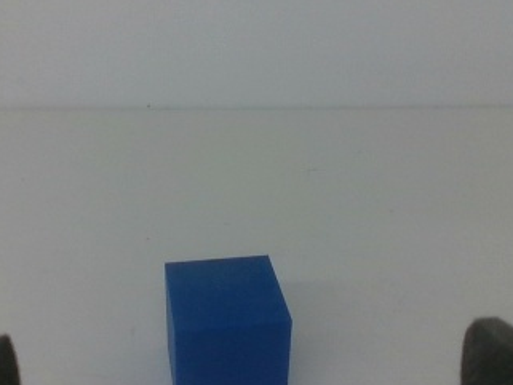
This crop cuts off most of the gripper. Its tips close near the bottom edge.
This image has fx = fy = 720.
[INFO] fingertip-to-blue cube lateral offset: Left by 0.003m.
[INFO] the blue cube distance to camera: 0.306m.
